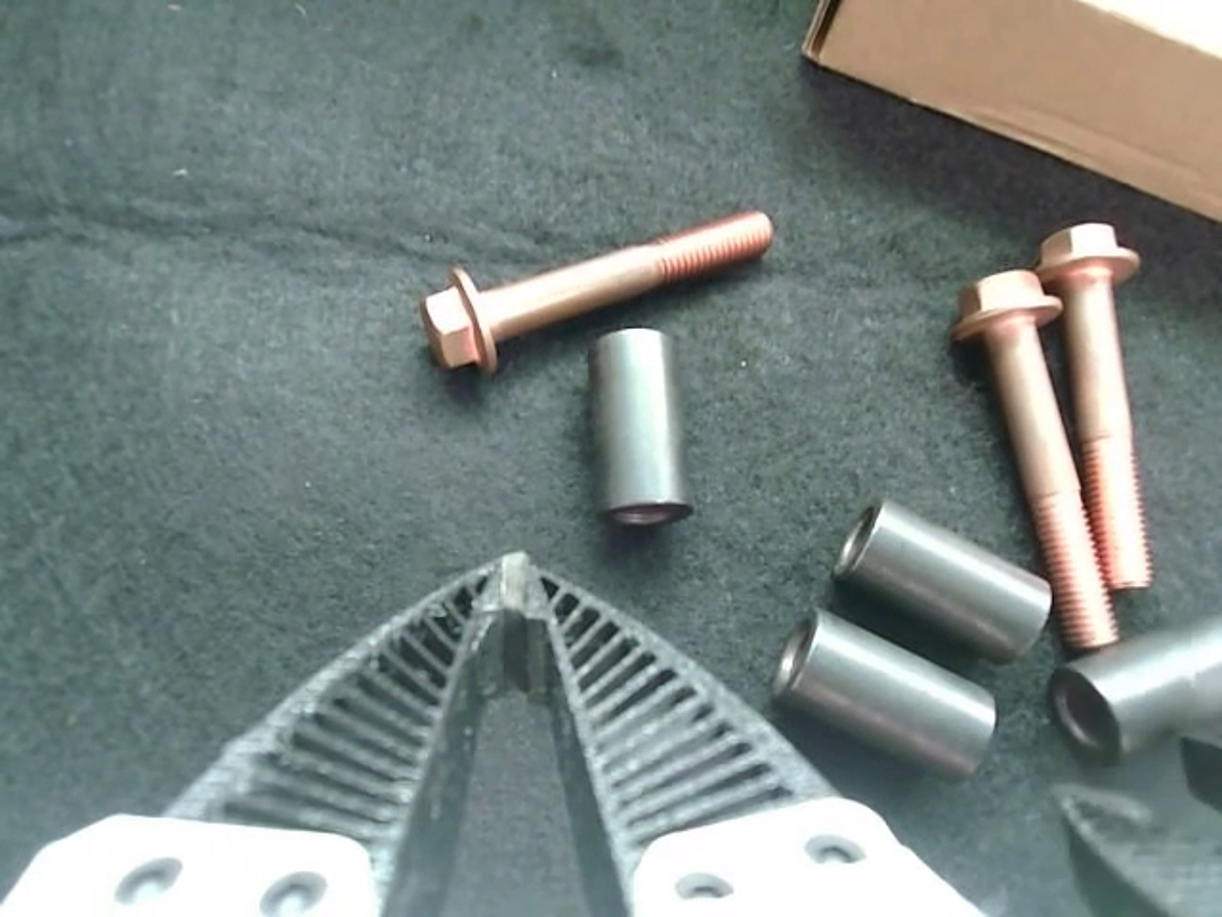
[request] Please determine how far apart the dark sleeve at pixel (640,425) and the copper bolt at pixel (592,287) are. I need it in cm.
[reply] 2.8 centimetres
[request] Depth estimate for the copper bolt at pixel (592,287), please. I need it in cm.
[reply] It's about 16.2 centimetres away.
